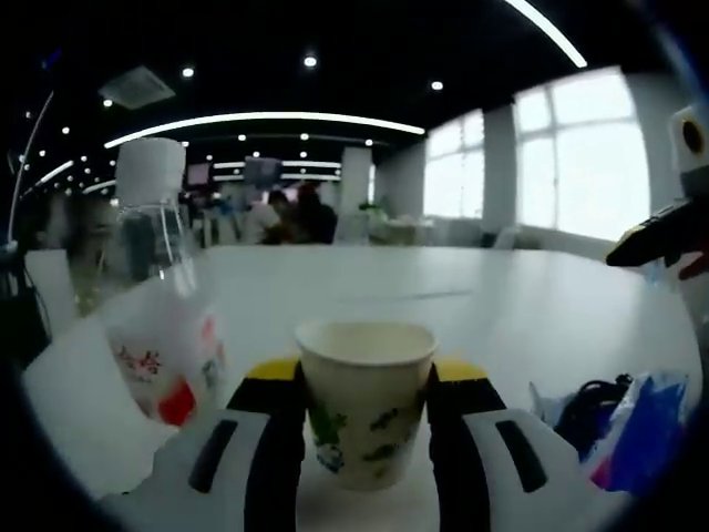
- Between the point at <398, 205> and the point at <412, 300>, which is nearer the lens? Use a full sentence.
- Of the point at <412, 300> and the point at <398, 205>, the shallower in depth is the point at <412, 300>.
- When you look at this picture and think about how far things are from the camera, which would you say is nearer, the point at <501, 157> or the point at <213, 132>? Use a full sentence.
- Comparing the point at <501, 157> with the point at <213, 132>, the nearer to the camera is the point at <501, 157>.
- The point at <249, 131> or the point at <468, 337>: which one is farther away from the camera? Use a full sentence.
- Between the point at <249, 131> and the point at <468, 337>, the object deeper in the scene is the point at <249, 131>.
- Would you say the point at <232, 159> sits under 3 metres away from the camera? True or false?
- False.
- How far do you reckon the point at <398, 205> is from the point at <213, 132>? Use a full sentence.
- The actual distance between the point at <398, 205> and the point at <213, 132> is close to 4.68 metres.
- Say how far the point at <232, 159> is from the point at <501, 157>. Use a full sentence.
- The vector from the point at <232, 159> to the point at <501, 157> has a length of 5.44 metres.
- Tell me how far it is between the point at <412, 300> and the point at <468, 337>. Use a full sentence.
- distance from the point at <412, 300> to the point at <468, 337> is roughly 0.14 metres
